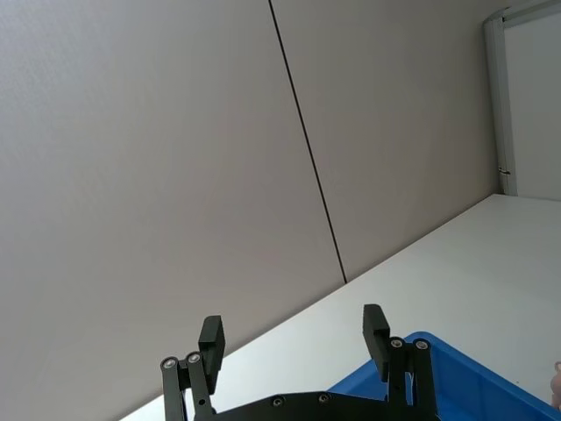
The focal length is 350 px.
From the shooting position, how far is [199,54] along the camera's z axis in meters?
0.443

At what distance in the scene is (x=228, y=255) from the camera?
497 mm

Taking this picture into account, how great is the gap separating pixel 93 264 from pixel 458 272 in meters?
0.525

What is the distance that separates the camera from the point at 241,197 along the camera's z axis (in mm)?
495

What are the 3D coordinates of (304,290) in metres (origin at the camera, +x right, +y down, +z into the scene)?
(0.037, 0.141, 0.569)

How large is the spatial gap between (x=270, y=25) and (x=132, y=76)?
0.203 metres

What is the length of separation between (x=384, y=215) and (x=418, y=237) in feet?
0.355

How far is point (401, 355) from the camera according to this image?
14.9cm

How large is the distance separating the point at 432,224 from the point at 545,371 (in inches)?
14.52

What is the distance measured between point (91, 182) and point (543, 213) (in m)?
0.749

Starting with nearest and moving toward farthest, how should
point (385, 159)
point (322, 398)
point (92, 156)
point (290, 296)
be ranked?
point (322, 398), point (92, 156), point (290, 296), point (385, 159)

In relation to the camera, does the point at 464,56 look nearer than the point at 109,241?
No

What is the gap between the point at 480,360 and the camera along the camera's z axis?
0.386 meters

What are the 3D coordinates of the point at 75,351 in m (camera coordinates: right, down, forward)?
(-0.251, 0.177, 0.416)

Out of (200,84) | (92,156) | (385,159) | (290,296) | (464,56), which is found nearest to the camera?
(92,156)

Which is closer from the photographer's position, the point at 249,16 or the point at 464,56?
the point at 249,16

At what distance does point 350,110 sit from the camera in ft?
1.847

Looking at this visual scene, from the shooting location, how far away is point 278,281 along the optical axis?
0.543 m

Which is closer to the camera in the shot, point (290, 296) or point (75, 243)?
point (75, 243)

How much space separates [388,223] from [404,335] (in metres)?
0.235

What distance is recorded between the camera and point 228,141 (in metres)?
0.476

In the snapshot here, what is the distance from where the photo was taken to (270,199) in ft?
1.697

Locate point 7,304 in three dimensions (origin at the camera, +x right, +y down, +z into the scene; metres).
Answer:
(-0.303, 0.110, 0.378)
